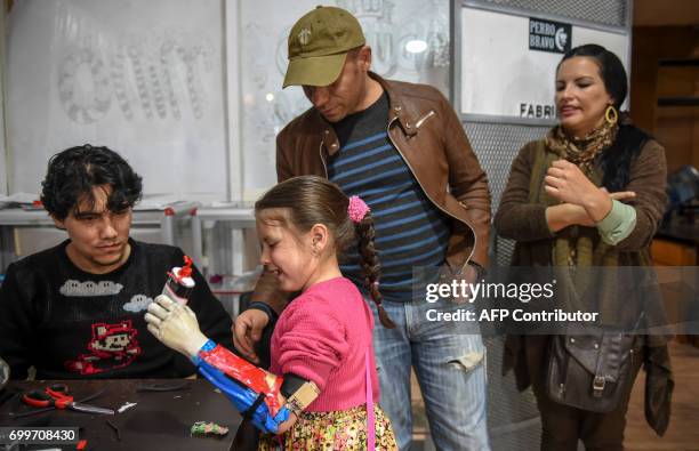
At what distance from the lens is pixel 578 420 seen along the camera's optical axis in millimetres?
1897

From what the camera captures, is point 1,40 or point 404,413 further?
point 1,40

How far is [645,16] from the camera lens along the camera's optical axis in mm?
5020

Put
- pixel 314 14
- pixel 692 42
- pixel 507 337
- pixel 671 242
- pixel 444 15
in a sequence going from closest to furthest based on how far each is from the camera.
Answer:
pixel 314 14 → pixel 507 337 → pixel 444 15 → pixel 671 242 → pixel 692 42

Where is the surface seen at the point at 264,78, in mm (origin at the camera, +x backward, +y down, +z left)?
(-3111, -815, 470)

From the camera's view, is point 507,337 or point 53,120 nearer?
point 507,337

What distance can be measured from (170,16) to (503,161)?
6.49 feet

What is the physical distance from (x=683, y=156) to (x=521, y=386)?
14.3 ft

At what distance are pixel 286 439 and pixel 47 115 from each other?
2.68m

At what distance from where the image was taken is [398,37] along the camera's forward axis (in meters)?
3.11

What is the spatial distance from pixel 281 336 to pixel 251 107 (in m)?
2.17

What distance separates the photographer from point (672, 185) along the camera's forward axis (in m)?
3.25

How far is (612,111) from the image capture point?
1.77 metres

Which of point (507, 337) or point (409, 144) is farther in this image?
point (507, 337)

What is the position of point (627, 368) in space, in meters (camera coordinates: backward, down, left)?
(-1.76, 0.45, -0.87)

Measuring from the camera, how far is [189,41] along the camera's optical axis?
3.10 meters

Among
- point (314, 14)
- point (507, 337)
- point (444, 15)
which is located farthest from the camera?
point (444, 15)

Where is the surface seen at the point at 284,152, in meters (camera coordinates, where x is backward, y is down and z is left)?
(-1.74, -0.23, 0.20)

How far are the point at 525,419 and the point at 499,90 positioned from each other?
4.72ft

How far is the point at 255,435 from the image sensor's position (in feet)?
4.27

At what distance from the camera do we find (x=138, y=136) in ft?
10.3

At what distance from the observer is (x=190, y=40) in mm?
3100

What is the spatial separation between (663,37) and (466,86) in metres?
4.14
